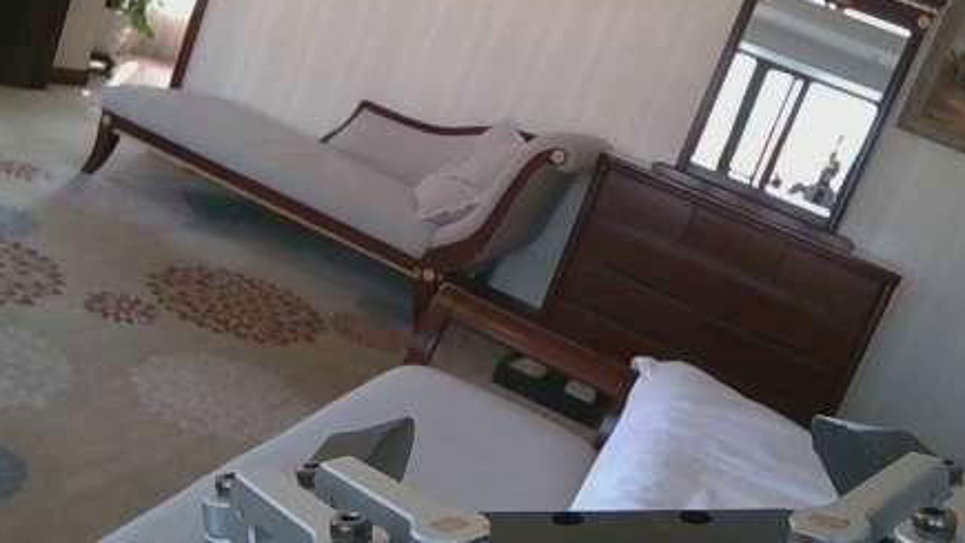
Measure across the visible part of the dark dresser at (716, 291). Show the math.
Physical span: about 113.4 cm
Edge pixels: (573, 235), (864, 349)
Apparent span = sqrt((864 - 573)^2 + (349 - 235)^2) = 313 px
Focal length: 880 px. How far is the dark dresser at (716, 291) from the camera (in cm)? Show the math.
Distance = focal length * physical span / apparent span = 880 * 113.4 / 313 = 318.8 cm
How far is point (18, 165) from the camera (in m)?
3.293
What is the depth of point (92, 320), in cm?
237.1
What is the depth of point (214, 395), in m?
2.240
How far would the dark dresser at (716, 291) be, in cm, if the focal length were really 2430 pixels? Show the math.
Distance = focal length * physical span / apparent span = 2430 * 113.4 / 313 = 880.4 cm
